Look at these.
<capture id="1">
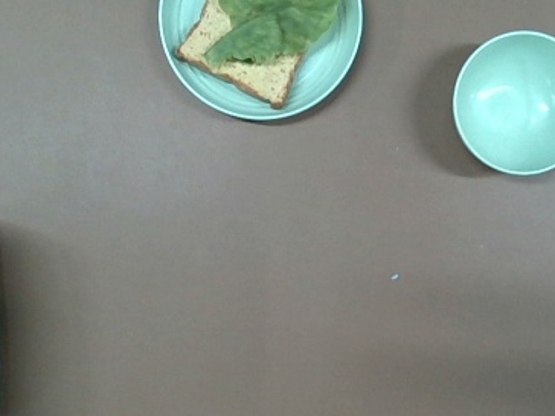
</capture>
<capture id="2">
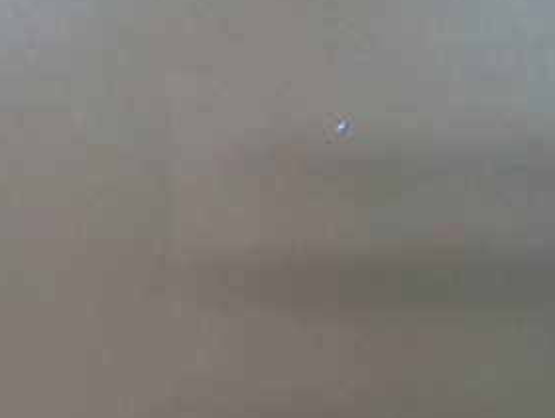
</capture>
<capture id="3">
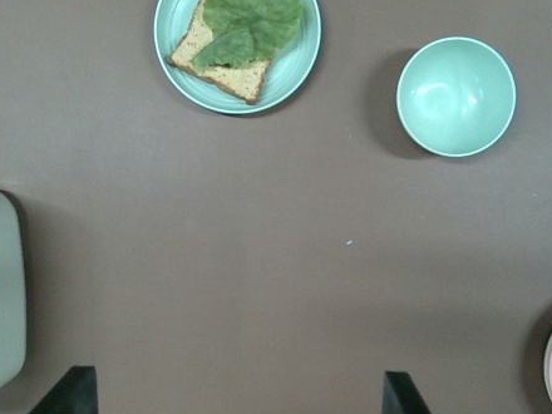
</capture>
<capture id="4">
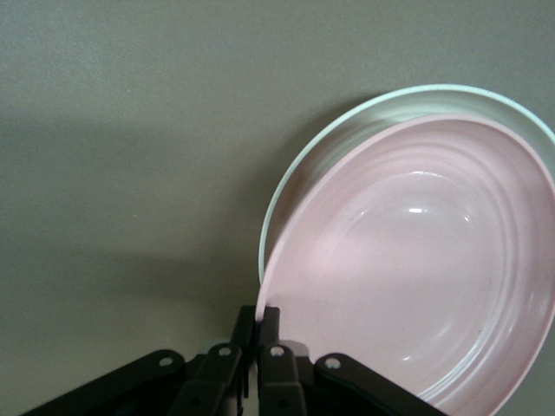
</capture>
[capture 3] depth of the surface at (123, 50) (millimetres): 602
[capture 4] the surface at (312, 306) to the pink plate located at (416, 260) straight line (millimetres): 71
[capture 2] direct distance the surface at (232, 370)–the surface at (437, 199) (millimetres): 211
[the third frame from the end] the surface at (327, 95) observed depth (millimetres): 596
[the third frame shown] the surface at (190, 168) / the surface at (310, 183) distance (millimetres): 151
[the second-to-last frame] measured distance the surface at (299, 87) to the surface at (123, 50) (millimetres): 223
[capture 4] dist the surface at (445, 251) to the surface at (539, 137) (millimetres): 87
